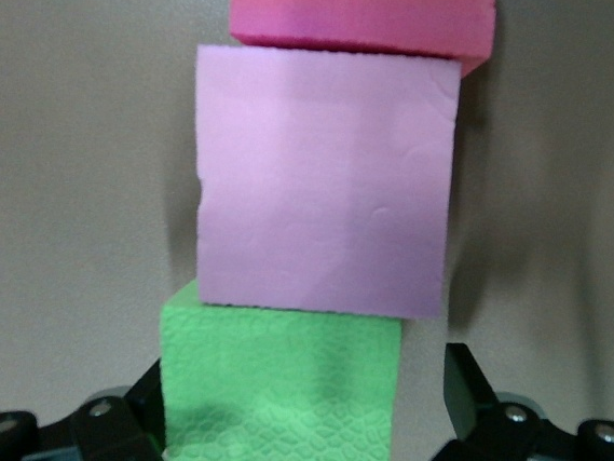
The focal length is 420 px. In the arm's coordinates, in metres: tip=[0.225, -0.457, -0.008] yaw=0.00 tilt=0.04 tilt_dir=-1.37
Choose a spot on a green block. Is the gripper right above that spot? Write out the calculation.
Green block: at (282, 385)
Going straight down, the gripper lands at: (322, 362)
Gap right in the picture ≈ -0.007 m
Gap up in the picture ≈ 0.024 m, after correcting for the viewing angle (in raw pixels, the point is below the landing spot)
Picture right, in the arm's axes = (cos(yaw), sin(yaw)) = (cos(0.00), sin(0.00)) = (1.000, 0.000)
Picture up, in the arm's axes = (-sin(yaw), cos(yaw)) = (0.000, 1.000)
Move = gap right × picture right + gap up × picture up = -0.007 × (1.000, 0.000) + 0.024 × (0.000, 1.000) = (-0.007, 0.024) m
Goal = tip + move = (0.225, -0.457) + (-0.007, 0.024) = (0.218, -0.433) m
Distance to move = √((-0.007)² + 0.024²) = 0.025 m
Lined up (within 0.02 m)? 0.025 ≥ 0.02, so no
